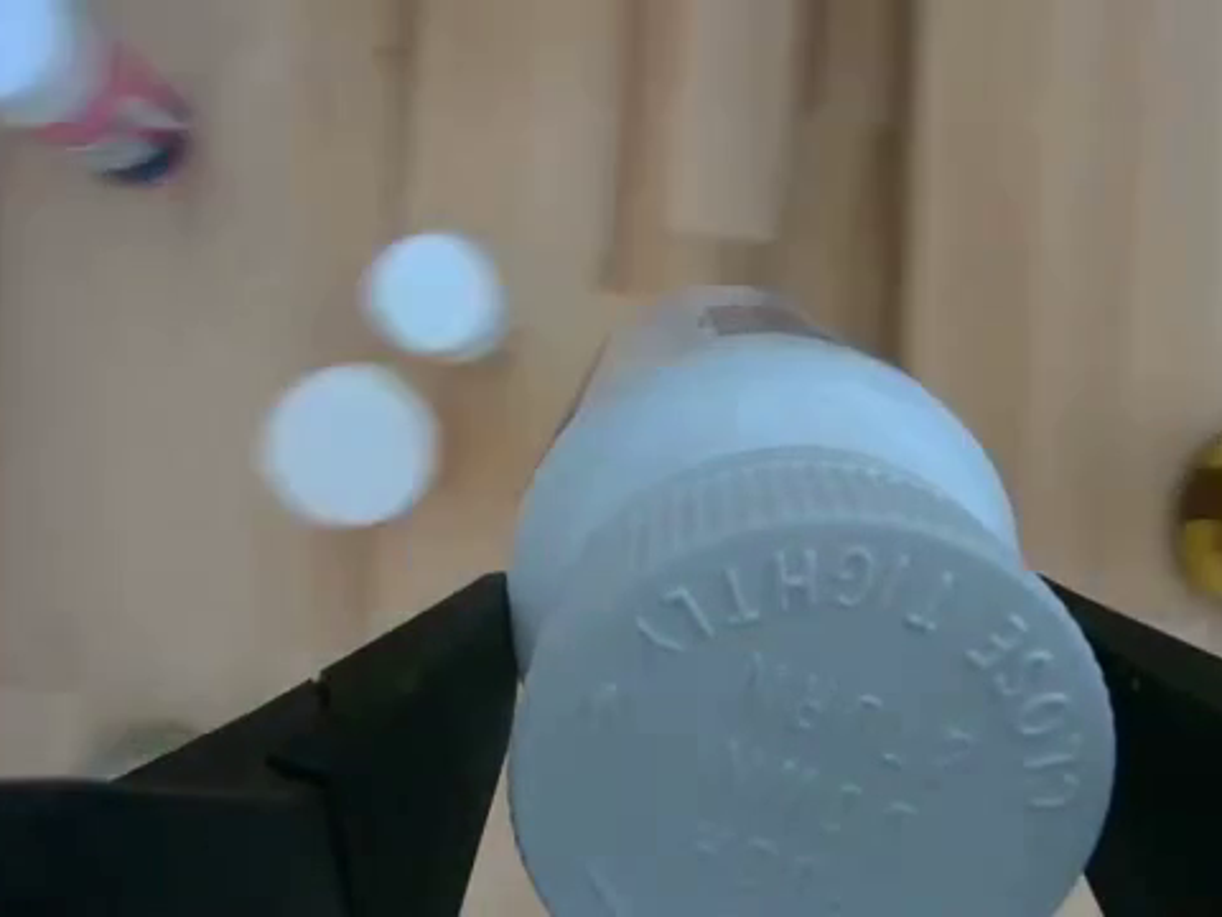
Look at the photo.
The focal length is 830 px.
Query: Which direction, right or left, would a robot push the white bottle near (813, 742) to get it to the white cap near (350, 434)?
[A] left
[B] right
Result: [A]
Query: Compared with 3 cm, is the white cap near (350, 434) narrower?
[A] No
[B] Yes
Result: [A]
Query: Is the white cap near (350, 434) a place that the white bottle reaches by moving closer to the camera or farther from the camera?
[A] closer
[B] farther
Result: [B]
Query: Direction in the image for moving the white cap near (350, 434) to the white bottle? Pick up or down.
[A] down
[B] up
Result: [A]
